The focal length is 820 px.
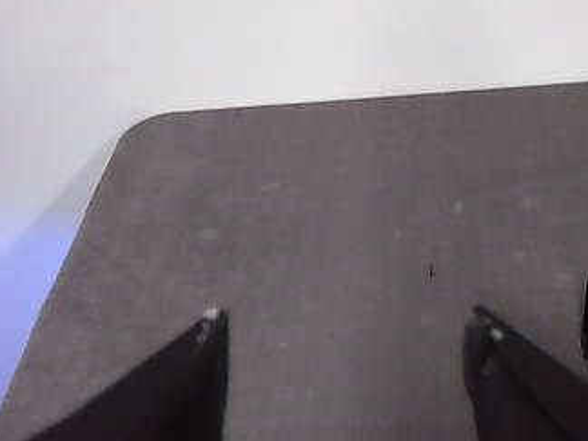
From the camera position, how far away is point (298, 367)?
2.155ft

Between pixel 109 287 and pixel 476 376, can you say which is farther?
pixel 109 287

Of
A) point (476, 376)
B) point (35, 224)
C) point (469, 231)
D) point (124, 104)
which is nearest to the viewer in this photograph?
point (476, 376)

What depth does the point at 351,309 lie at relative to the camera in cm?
69.2

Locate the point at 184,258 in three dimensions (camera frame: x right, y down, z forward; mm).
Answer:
(-101, 35, 774)

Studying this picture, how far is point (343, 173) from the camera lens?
0.829 meters

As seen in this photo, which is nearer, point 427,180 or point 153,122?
point 427,180

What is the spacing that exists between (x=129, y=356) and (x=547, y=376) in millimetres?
621

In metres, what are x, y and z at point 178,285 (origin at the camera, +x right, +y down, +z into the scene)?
(-0.102, 0.058, 0.749)

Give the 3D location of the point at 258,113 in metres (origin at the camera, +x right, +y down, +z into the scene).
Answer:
(-0.040, -0.122, 0.935)

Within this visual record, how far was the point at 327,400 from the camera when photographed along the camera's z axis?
24.73 inches

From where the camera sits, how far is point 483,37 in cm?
87.0

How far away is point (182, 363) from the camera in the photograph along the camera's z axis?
0.111 metres

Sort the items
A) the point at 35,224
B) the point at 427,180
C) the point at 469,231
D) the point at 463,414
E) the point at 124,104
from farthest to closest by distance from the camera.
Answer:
the point at 35,224 > the point at 124,104 > the point at 427,180 > the point at 469,231 > the point at 463,414

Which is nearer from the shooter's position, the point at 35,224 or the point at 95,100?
the point at 95,100

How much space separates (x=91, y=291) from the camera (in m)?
0.761

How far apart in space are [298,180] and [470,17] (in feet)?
0.837

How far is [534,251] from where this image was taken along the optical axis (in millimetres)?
707

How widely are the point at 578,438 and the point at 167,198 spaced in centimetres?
77.4

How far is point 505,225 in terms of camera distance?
2.413 ft

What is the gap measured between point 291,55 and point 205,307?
0.324 meters

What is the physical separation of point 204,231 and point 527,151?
1.076 feet
